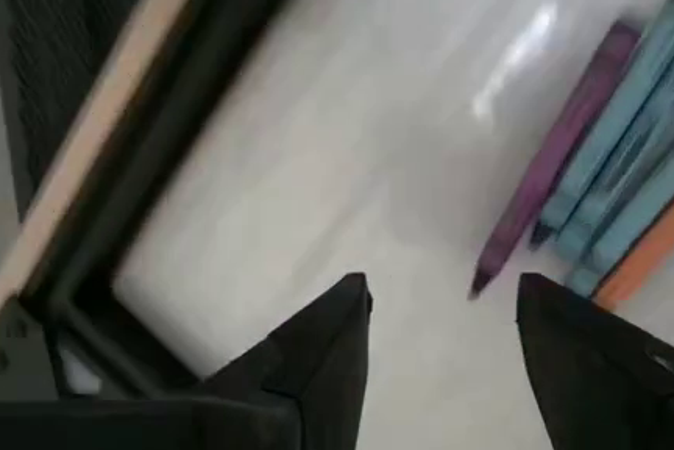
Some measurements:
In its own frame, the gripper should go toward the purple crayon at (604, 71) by 5 centimetres right and 4 centimetres up.
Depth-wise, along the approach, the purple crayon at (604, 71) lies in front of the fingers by 5 centimetres.
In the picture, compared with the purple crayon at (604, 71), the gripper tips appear lower.
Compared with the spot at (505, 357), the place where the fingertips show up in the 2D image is higher.
